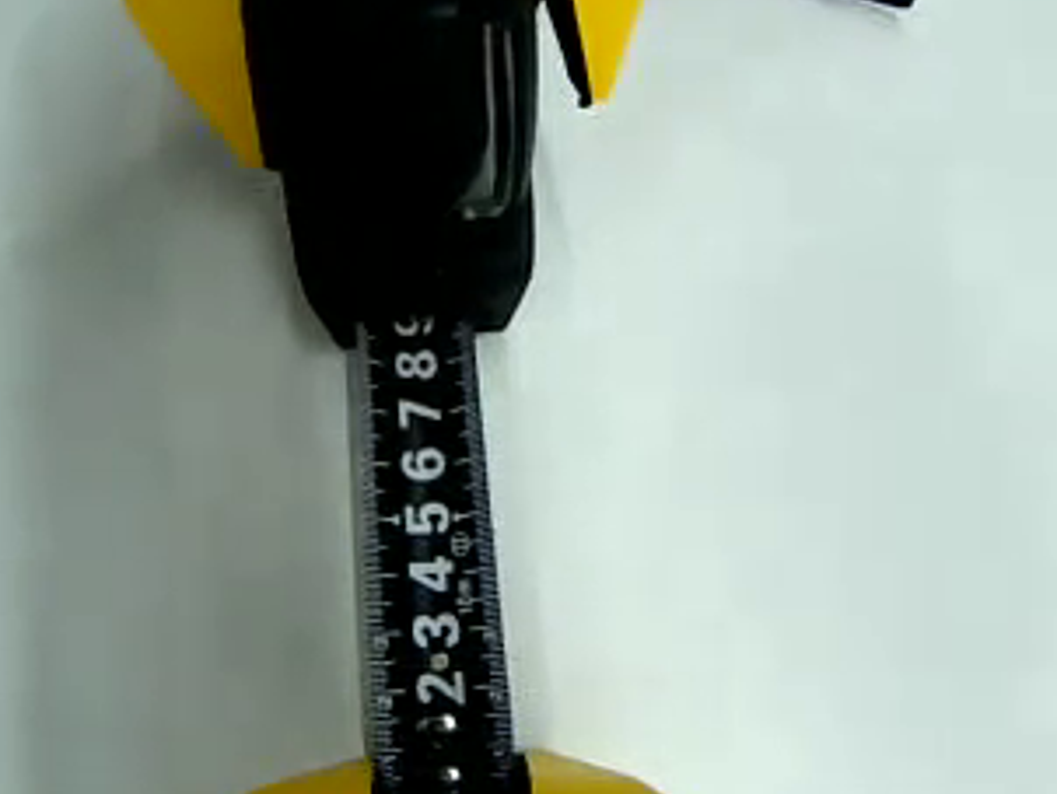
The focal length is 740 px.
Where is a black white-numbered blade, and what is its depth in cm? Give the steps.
Location: (428, 592)
Edge pixels: (357, 574), (496, 561)
Size in the image = sqrt((496 - 357)**2 + (574 - 561)**2) = 140 px
True size ~ 2.4 cm
Depth = focal length * true size / size in the image = 740 * 2.4 / 140 = 12.7 cm
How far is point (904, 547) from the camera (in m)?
0.133
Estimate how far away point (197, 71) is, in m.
0.116
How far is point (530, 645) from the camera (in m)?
0.133
